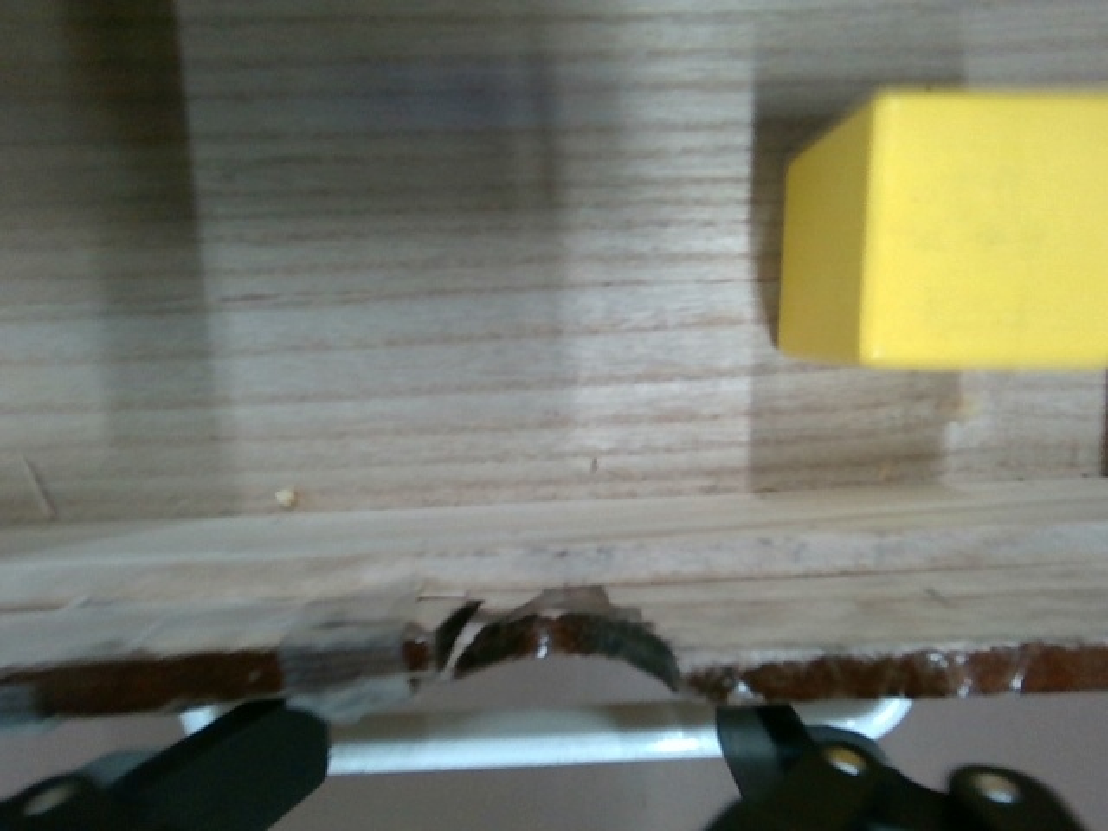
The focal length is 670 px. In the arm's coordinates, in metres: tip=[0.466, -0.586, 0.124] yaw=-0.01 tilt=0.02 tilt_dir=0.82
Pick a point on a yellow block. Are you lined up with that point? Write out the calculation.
Yellow block: at (947, 212)
Going straight down, the gripper lands at: (518, 666)
Offset right in the image ≈ 0.084 m
Offset up in the image ≈ 0.103 m
Image right, in the arm's axes = (cos(yaw), sin(yaw)) = (cos(-0.01), sin(-0.01)) = (1.000, -0.010)
Image up, in the arm's axes = (-sin(yaw), cos(yaw)) = (0.010, 1.000)
Move = offset right × image right + offset up × image up = 0.084 × (1.000, -0.010) + 0.103 × (0.010, 1.000) = (0.085, 0.102) m
Target = tip + move = (0.466, -0.586) + (0.085, 0.102) = (0.551, -0.484) m
Length of the move = √(0.085² + 0.102²) = 0.133 m
Lined up (within 0.02 m)? 0.133 ≥ 0.02, so no
